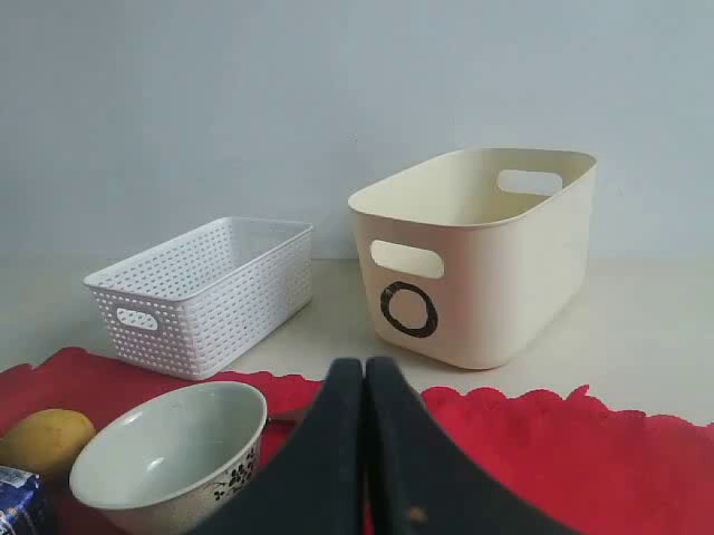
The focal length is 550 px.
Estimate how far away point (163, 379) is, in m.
0.522
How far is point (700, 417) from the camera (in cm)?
40.3
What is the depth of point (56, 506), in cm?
38.5
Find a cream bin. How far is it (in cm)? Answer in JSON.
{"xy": [480, 255], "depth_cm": 42.1}
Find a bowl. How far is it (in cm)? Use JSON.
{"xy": [169, 450], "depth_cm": 41.1}
